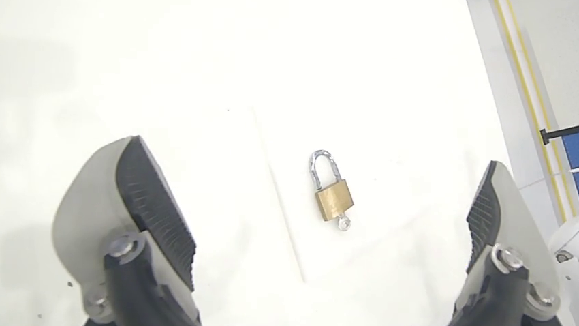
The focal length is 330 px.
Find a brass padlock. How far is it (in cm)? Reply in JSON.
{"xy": [333, 198], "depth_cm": 37.0}
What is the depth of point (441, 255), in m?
0.508
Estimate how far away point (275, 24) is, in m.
0.376
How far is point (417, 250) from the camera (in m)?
0.469
